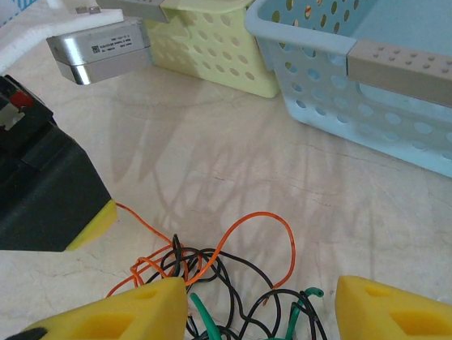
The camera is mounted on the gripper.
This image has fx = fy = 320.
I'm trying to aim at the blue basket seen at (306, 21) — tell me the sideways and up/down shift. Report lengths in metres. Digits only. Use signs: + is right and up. 0.030, 0.070
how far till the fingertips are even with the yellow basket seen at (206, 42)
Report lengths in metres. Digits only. 0.171
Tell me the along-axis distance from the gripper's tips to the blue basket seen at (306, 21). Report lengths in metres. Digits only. 0.155
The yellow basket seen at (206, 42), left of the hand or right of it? left
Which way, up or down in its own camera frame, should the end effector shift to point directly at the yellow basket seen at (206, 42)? up
